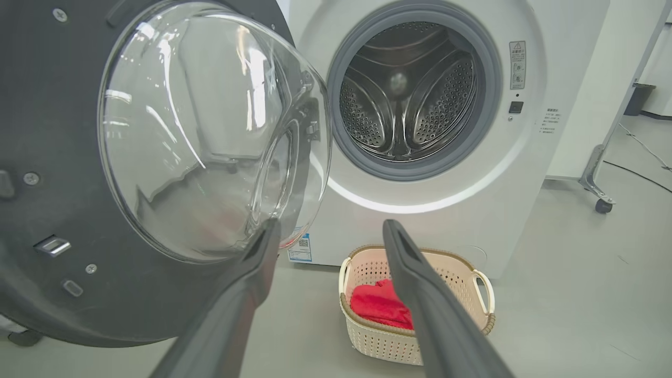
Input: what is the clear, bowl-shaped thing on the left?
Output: it's the glass of the washing machine's open door.
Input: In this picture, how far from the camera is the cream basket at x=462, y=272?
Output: Roughly 56.2 cm from the viewpoint.
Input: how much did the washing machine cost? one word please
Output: unknown
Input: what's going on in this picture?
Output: a gripper is in front of an open, empty front-loading washing machine, with a laundry basket holding some red fabric on the floor below it.
